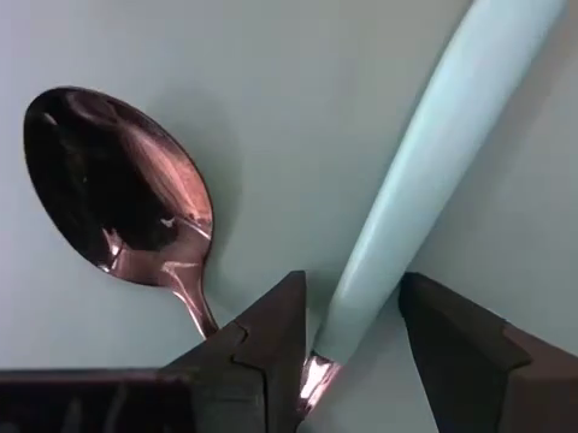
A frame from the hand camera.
- Would a person facing the camera see the teal-handled spoon located at column 440, row 168 to the right of the shiny silver spoon located at column 114, row 181?
- No
- Were this image turned on its side counterclockwise, would the shiny silver spoon located at column 114, row 181 be shown above or below the teal-handled spoon located at column 440, row 168?
- Below
